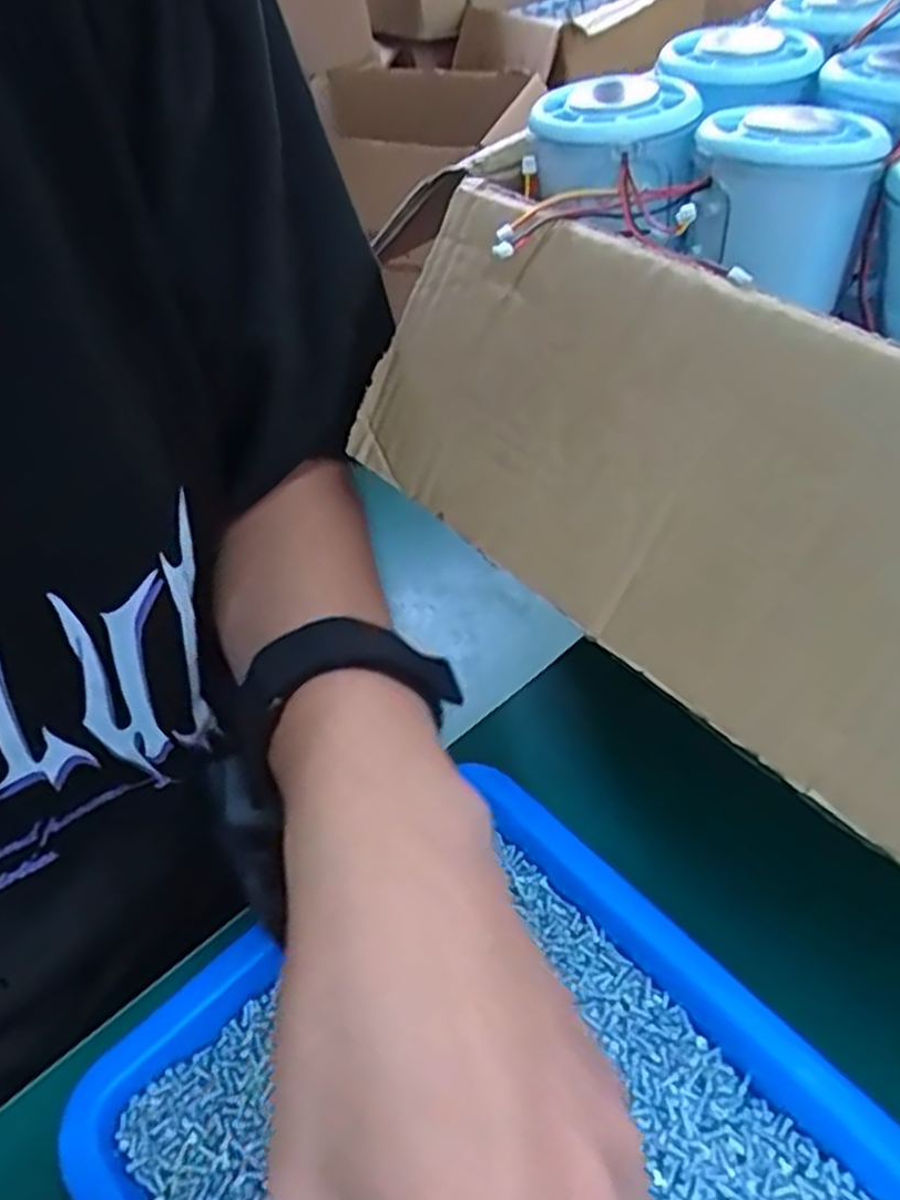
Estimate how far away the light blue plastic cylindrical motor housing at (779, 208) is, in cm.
27.4
